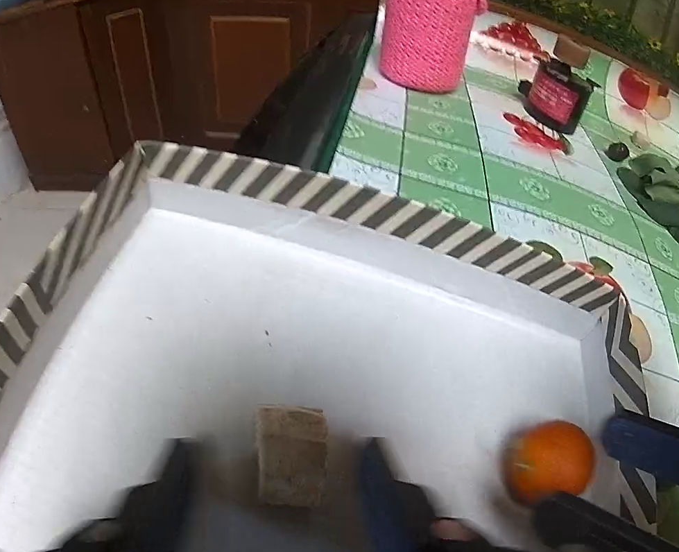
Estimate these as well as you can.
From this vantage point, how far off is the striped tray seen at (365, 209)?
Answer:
That's 17.1 centimetres.
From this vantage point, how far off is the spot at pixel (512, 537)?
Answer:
That's 11.9 centimetres.
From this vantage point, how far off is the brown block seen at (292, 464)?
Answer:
That's 10.1 centimetres.
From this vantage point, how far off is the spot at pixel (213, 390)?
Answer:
That's 13.4 centimetres.
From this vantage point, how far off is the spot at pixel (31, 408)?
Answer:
That's 11.0 centimetres.
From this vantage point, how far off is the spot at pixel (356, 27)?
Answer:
That's 45.0 centimetres.
